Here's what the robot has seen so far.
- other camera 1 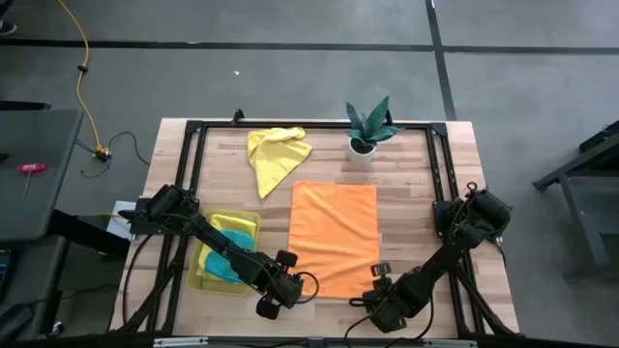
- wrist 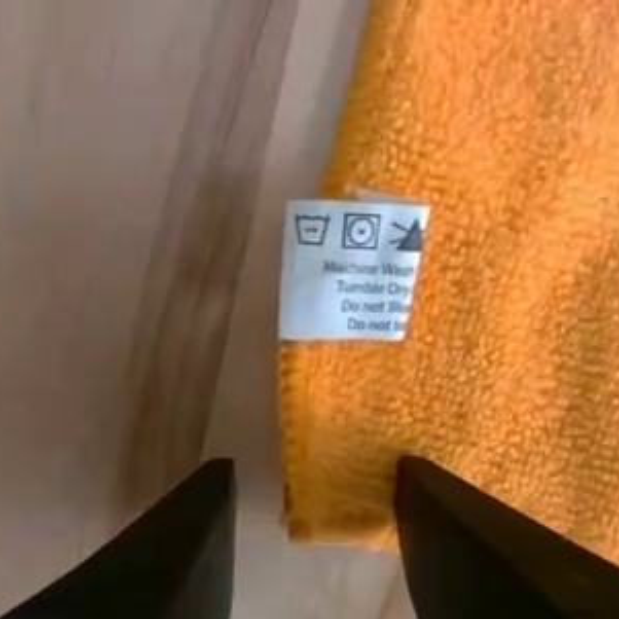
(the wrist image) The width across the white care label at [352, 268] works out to 0.8 inches.
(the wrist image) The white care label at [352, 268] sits 3.9 inches from the camera.
